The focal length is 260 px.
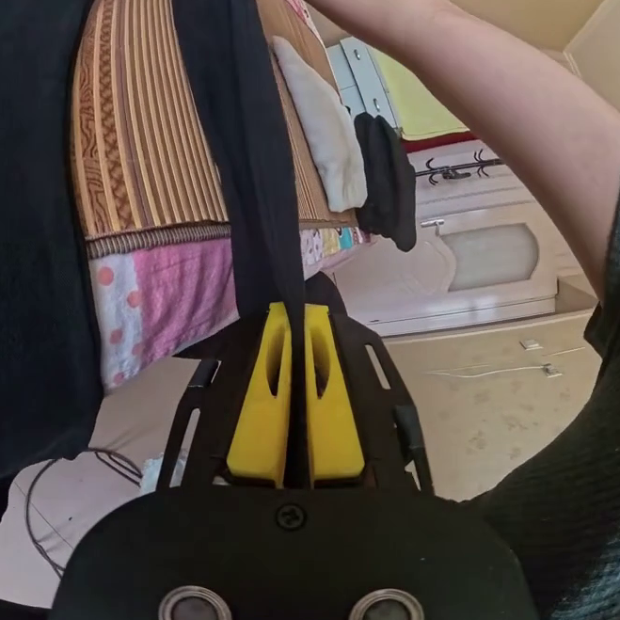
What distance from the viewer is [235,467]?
6.0cm

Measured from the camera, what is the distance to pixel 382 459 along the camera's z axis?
0.205ft

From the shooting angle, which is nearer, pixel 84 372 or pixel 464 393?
pixel 84 372

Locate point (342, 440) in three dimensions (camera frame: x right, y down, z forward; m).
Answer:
(0.009, 0.036, 0.067)

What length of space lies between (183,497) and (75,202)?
13.8cm

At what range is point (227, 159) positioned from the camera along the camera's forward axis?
19.6 centimetres

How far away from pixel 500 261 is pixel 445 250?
0.524 meters

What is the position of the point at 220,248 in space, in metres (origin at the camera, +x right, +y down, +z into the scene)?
(-0.070, -0.048, 0.199)

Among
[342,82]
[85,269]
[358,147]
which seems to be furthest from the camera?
[342,82]

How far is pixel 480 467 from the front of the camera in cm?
57.8

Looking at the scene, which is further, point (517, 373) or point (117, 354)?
point (517, 373)

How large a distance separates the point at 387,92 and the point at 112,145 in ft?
6.843

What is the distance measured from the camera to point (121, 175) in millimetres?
119

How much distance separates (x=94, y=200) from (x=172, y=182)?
60 millimetres

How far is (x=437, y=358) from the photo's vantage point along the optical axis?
1262mm

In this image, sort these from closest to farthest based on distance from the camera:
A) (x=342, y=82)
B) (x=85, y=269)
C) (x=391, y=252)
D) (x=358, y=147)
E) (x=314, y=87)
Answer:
1. (x=85, y=269)
2. (x=314, y=87)
3. (x=358, y=147)
4. (x=342, y=82)
5. (x=391, y=252)

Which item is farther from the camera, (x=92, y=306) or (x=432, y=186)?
(x=432, y=186)

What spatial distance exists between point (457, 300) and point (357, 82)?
1974mm

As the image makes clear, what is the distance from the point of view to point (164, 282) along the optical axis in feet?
0.502

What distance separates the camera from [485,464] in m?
0.580

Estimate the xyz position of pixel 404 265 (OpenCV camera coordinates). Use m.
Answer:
(0.833, -0.391, 2.257)

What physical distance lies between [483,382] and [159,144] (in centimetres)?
124.0

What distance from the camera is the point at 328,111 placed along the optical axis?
1.477 ft
